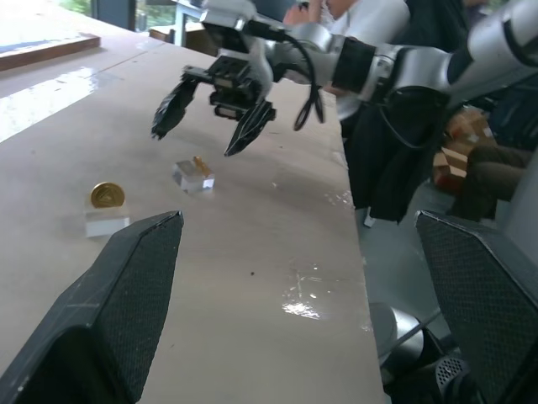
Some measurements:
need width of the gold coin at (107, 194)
Looks like 23 mm.
